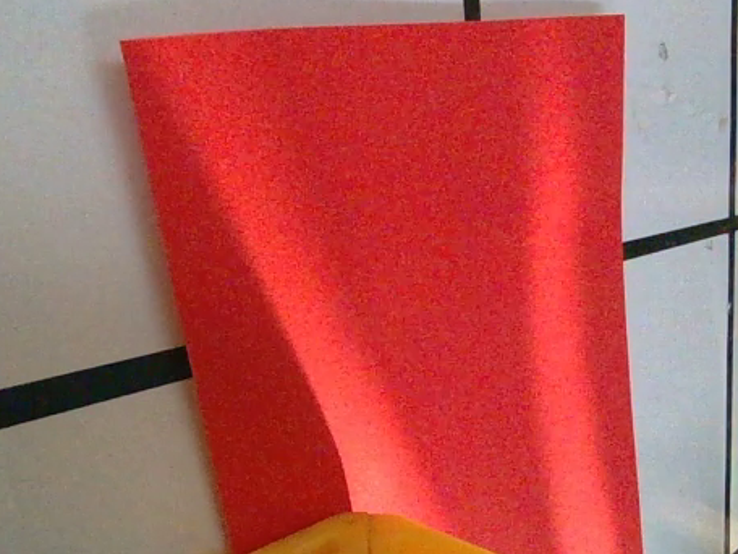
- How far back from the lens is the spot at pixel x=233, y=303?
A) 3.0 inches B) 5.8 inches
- A
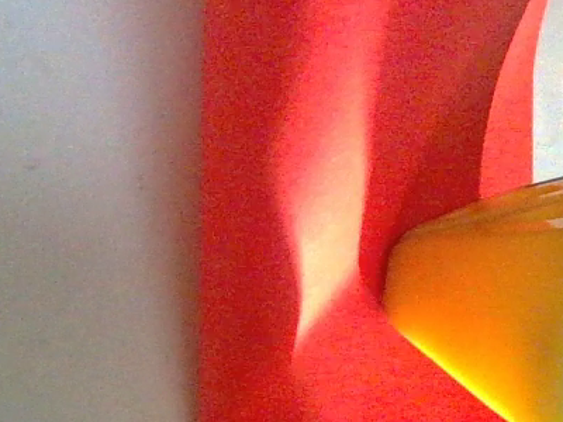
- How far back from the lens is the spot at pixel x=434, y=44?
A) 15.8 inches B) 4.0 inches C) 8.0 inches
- B
